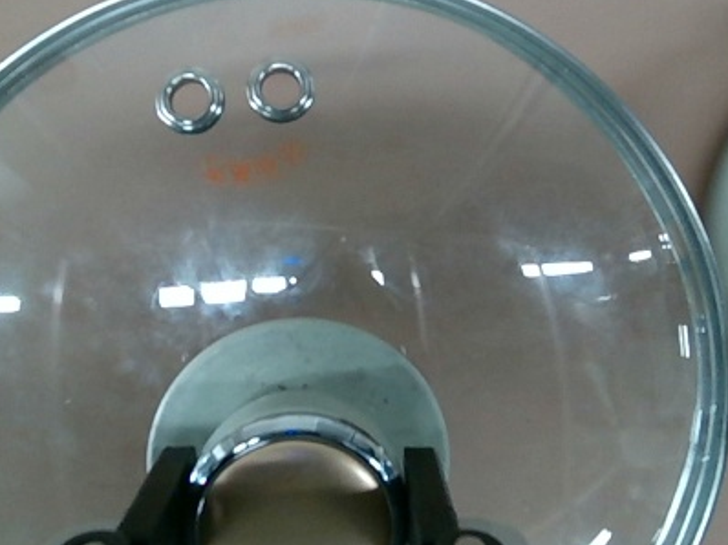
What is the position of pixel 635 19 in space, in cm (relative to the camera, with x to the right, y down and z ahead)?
(15.8, -14.7, 40.4)

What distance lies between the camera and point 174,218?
8.21 inches

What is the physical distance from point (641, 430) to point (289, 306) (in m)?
0.115

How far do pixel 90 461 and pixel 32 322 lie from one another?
0.046m

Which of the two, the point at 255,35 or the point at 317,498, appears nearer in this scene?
the point at 317,498

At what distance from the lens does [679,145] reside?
1.414ft

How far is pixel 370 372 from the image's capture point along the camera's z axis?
0.172 meters

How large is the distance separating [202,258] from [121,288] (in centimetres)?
2.6

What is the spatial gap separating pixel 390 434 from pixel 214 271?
75mm

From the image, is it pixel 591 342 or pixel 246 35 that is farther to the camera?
pixel 591 342

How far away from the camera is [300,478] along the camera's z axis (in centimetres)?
14.3

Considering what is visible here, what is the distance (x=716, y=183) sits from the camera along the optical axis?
41.3 centimetres

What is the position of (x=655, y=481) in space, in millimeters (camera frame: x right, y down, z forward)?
(89, 63, 224)

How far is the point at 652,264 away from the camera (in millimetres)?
215

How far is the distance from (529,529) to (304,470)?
11.9cm

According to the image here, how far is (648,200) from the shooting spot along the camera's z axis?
0.686ft

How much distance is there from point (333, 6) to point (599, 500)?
17.1cm

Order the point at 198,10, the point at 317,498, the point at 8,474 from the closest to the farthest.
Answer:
the point at 317,498 < the point at 198,10 < the point at 8,474

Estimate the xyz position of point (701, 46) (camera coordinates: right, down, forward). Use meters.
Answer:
(0.198, -0.133, 0.411)

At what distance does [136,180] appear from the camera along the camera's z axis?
8.03 inches

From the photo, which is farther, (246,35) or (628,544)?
(628,544)

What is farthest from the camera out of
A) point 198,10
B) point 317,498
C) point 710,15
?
point 710,15

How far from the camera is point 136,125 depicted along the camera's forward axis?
7.83 inches
